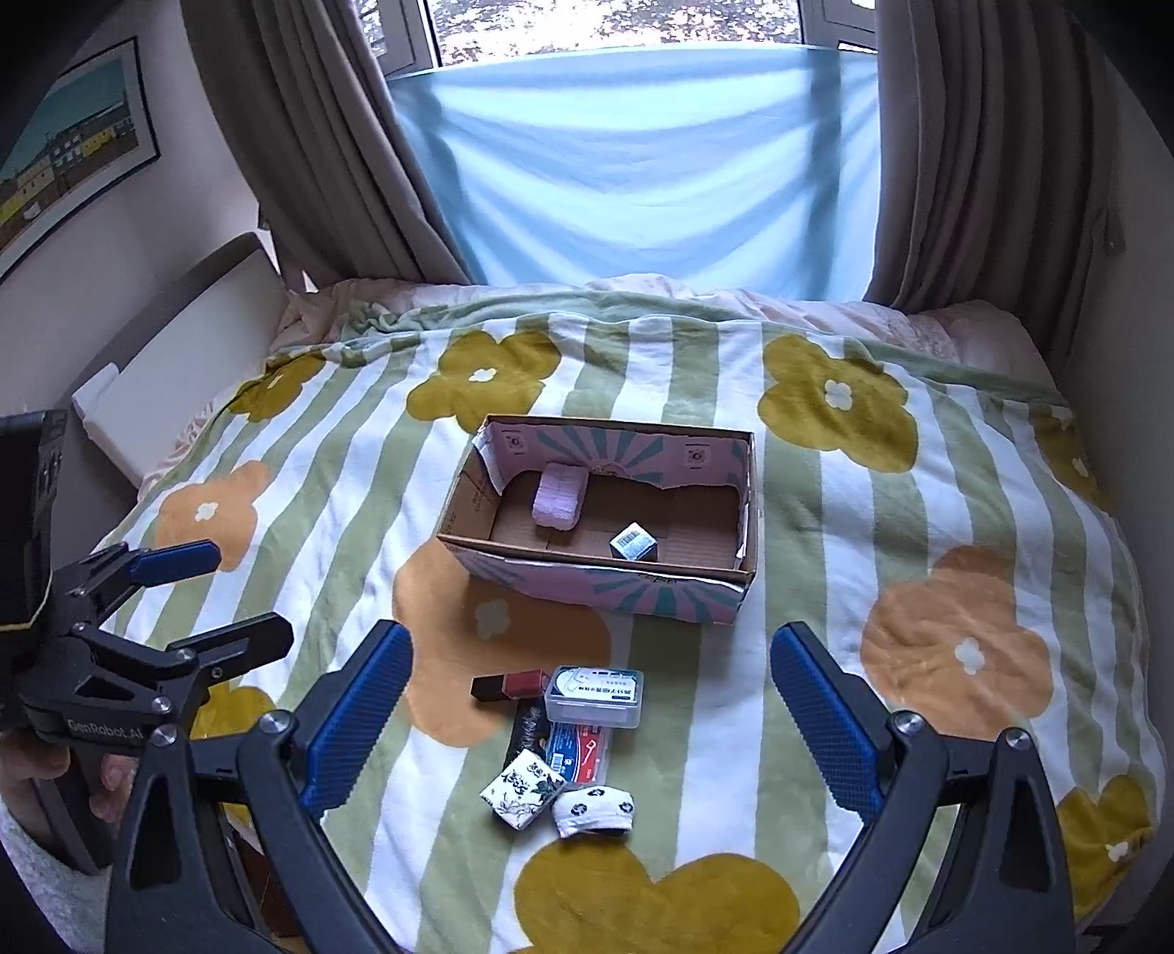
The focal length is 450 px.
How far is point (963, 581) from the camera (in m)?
0.391
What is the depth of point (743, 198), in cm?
81.6
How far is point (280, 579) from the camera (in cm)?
52.1
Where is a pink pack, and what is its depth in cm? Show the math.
Location: (560, 495)
Endpoints: (551, 528), (567, 465)
Size in pixels = √((567 − 551)² + (528 − 465)²) = 65 px
True size ≈ 8.0 cm
Depth = focal length × true size ÷ size in pixels = 450 × 8.0 ÷ 65 = 55.4 cm
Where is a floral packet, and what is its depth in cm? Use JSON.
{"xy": [523, 789], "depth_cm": 32.2}
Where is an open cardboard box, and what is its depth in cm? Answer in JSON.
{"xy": [608, 583], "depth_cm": 43.4}
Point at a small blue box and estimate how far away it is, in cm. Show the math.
Location: (632, 541)
Endpoints: (610, 541), (657, 541)
Size in pixels = 657 − 610 = 47 px
True size ≈ 5.1 cm
Depth = focal length × true size ÷ size in pixels = 450 × 5.1 ÷ 47 = 48.8 cm
